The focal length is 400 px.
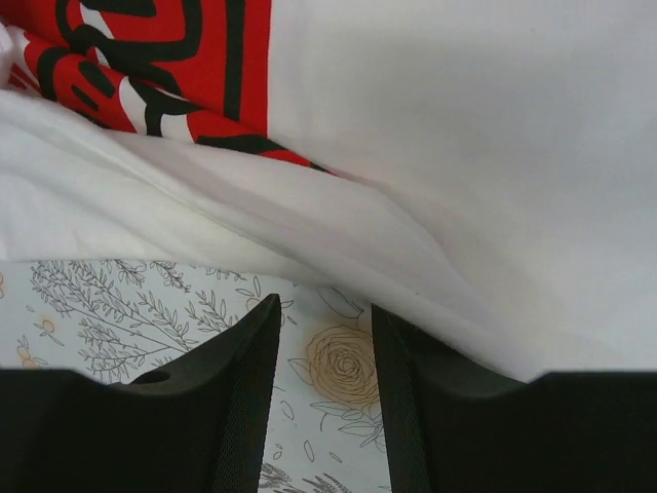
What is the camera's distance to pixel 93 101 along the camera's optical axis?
16.5 cm

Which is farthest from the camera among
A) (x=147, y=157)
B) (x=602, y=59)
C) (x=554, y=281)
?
(x=147, y=157)

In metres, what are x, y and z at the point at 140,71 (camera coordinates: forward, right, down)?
(0.160, -0.075, -0.072)

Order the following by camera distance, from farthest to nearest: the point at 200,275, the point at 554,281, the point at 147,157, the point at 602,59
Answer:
the point at 200,275 → the point at 147,157 → the point at 554,281 → the point at 602,59

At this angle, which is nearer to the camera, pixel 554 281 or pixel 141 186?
pixel 554 281

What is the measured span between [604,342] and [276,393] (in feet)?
0.446

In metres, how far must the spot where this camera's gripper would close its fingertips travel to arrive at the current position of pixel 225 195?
0.055

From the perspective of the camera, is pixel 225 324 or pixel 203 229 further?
pixel 225 324

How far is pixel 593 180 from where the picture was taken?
12.2cm

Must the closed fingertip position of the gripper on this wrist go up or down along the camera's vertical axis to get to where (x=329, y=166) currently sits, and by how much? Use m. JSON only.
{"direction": "up", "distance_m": 0.050}

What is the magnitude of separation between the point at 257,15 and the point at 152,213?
88mm

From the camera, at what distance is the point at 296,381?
0.605 feet

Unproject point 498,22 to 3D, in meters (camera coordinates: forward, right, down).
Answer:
(0.117, 0.050, -0.067)

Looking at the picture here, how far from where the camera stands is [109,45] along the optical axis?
0.523 ft

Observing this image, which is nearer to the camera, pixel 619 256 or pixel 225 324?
pixel 619 256

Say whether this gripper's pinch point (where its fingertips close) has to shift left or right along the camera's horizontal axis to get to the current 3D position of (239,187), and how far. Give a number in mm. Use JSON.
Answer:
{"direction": "left", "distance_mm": 32}

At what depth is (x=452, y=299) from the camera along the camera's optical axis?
13.7 cm

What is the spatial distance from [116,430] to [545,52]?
136 millimetres

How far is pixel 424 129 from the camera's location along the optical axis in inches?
5.25

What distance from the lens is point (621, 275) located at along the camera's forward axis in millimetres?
128

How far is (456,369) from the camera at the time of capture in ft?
0.264

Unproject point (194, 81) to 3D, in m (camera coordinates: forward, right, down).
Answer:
(0.154, -0.052, -0.065)

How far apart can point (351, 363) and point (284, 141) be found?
9.5 cm

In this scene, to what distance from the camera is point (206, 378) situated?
2.90 inches

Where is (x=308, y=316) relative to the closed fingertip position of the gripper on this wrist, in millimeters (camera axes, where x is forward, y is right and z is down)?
(22, -7, 9)

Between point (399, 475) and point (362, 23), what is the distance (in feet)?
0.426

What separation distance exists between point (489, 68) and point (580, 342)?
0.097 meters
